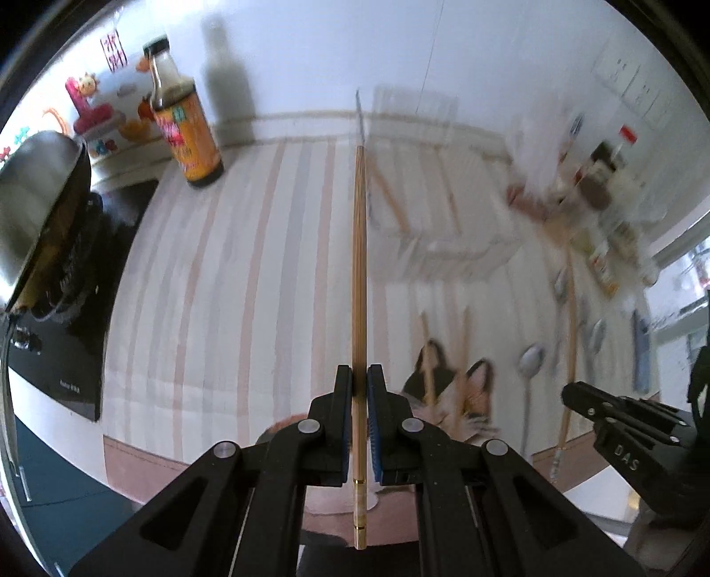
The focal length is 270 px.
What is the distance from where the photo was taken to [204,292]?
11.29 inches

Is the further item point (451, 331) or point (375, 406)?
point (451, 331)

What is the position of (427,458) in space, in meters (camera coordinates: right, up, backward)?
(0.018, -0.041, -0.061)

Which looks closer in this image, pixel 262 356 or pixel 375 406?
pixel 375 406

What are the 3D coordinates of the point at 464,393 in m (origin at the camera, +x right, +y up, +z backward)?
(0.116, -0.100, -0.268)

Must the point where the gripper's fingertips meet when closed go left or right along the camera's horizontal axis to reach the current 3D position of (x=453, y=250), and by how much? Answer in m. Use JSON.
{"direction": "right", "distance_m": 0.085}

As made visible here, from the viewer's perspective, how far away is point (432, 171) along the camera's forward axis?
1.227 ft

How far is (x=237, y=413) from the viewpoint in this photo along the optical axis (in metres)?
0.24

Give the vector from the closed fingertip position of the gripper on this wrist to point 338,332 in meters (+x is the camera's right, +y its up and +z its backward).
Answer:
(-0.020, 0.002, -0.153)

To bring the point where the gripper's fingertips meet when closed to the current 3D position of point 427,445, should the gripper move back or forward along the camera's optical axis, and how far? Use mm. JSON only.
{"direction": "back", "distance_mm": 65}

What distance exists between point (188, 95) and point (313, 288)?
0.960 feet

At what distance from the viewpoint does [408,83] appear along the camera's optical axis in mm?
297

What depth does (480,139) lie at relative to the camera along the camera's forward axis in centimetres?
37.3

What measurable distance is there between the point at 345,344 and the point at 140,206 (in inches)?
15.96

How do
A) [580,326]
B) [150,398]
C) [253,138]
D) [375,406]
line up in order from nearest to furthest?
1. [375,406]
2. [150,398]
3. [580,326]
4. [253,138]

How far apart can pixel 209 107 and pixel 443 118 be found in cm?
37.8

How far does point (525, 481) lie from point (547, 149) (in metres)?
0.41

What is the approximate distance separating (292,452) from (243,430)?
8.83 inches

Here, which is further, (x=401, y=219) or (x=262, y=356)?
(x=401, y=219)

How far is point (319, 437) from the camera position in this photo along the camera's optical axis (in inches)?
2.74

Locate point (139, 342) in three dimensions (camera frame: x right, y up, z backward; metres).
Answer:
(-0.272, -0.051, -0.258)

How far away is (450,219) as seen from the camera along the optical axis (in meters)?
0.34

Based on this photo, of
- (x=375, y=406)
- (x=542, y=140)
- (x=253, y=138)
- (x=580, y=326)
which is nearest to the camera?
(x=375, y=406)

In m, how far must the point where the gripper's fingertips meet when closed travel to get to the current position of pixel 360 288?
0.04

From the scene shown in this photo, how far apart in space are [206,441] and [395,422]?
25.6cm

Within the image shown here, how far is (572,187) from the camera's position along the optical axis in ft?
0.91

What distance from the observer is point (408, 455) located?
6.7 cm
